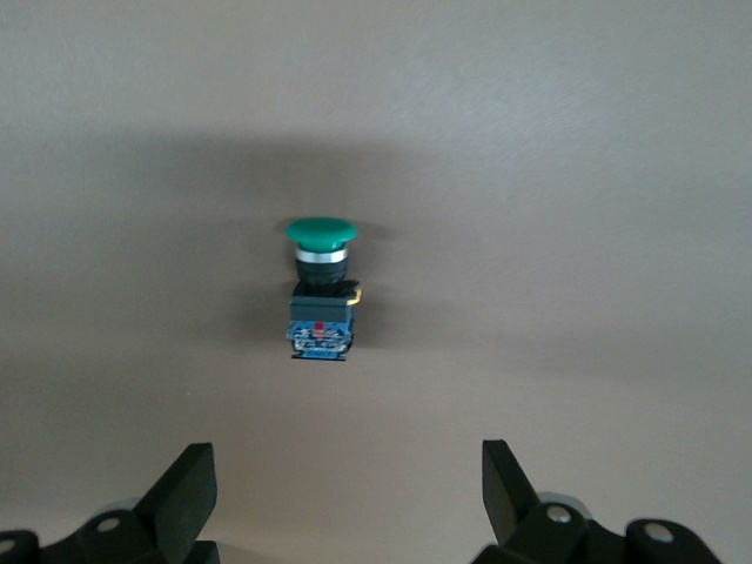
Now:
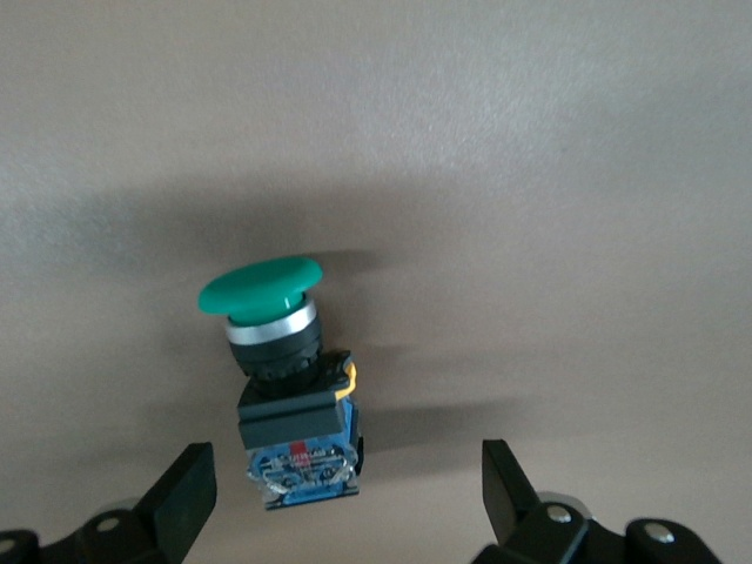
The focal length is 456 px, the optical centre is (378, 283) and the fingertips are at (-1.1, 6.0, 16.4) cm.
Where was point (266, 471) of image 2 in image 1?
[297, 335]
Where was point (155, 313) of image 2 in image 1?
[250, 230]
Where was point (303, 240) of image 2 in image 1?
[349, 209]
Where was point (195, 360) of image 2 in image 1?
[266, 264]
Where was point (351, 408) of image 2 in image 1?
[352, 314]
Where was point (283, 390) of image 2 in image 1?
[319, 292]
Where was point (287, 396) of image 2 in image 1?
[320, 296]
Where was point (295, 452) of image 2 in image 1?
[317, 328]
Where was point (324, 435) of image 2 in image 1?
[335, 322]
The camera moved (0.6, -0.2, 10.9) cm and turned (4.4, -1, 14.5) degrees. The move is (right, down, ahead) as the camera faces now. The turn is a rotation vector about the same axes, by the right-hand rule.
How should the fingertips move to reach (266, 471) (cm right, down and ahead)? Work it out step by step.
In image 1: (297, 335)
Lens distortion: small
Corrected for the turn = (297, 335) rotated by (-4.4, 1, -14.5) degrees = (324, 388)
Shift in y = 388 - 471 = -83 px
Pixels from centre = 388 - 283 = 105 px
Depth = (focal length * move down - pixels from centre * move ahead) / shift = (456 * (-0.2) - 105 * 10.9) / (-83) = (-91.2 - 1144.5) / (-83) = -1235.7 / (-83) = 14.9 cm
Right of the camera = (x - centre x) * depth / focal length = (266 - 378) * 14.9 / 456 = -3.7 cm
Down from the camera = (y - centre y) * depth / focal length = (471 - 283) * 14.9 / 456 = 6.1 cm
Offset = (right, down, depth) - fingertips = (-3.7, 6.1, 14.9) - (-1.1, 6.0, 16.4) = (-2.6, 0.1, -1.5) cm
If I closed now, would that point be between the fingertips? maybe
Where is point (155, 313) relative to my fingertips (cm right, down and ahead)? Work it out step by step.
In image 1: (250, 230)
Lens distortion: small
Corrected for the turn = (250, 230) rotated by (-4.4, 1, -14.5) degrees = (254, 297)
Shift in x = 254 - 155 = 99 px
Pixels from centre = 254 - 378 = -124 px
Depth = (focal length * move right - pixels from centre * move ahead) / shift = (456 * 0.6 - (-124) * 10.9) / 99 = (273.6 - (-1351.6)) / 99 = 1625.2 / 99 = 16.4 cm
Right of the camera = (x - centre x) * depth / focal length = (155 - 378) * 16.4 / 456 = -8.0 cm
Down from the camera = (y - centre y) * depth / focal length = (313 - 283) * 16.4 / 456 = 1.1 cm
Offset = (right, down, depth) - fingertips = (-8.0, 1.1, 16.4) - (-1.1, 6.0, 16.4) = (-6.9, -4.9, 0.0) cm
If I closed now, would that point be between the fingertips? no
